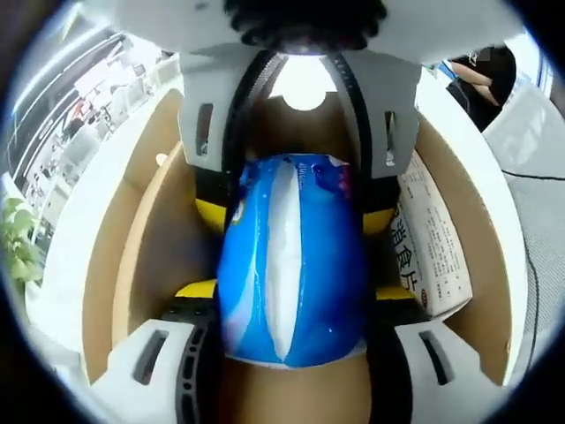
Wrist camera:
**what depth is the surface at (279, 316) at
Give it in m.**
approximately 0.071 m

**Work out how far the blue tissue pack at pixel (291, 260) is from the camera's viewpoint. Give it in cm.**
approximately 8.3 cm

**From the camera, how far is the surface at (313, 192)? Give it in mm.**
approximately 105 mm

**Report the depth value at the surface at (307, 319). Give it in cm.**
approximately 7.0 cm

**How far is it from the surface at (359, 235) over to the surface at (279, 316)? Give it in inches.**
approximately 2.4 in

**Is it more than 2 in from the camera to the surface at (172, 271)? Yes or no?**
yes

